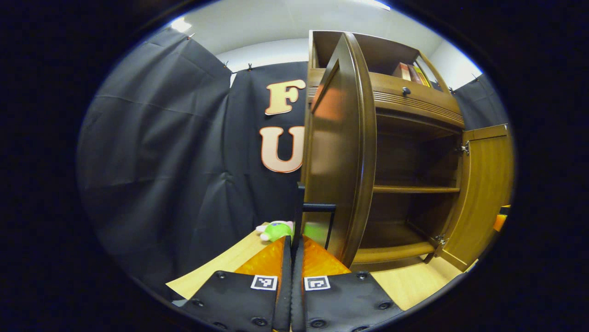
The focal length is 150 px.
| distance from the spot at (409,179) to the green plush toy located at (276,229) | 72.1 cm |
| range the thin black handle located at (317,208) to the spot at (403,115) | 39.9 cm |
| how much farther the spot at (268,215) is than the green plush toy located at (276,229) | 46.8 cm |
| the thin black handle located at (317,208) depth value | 13.7 cm |
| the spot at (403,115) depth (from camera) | 30.5 cm |
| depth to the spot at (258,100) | 96.9 cm |
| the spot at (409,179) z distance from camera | 59.2 cm |
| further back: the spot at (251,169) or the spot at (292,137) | the spot at (251,169) |
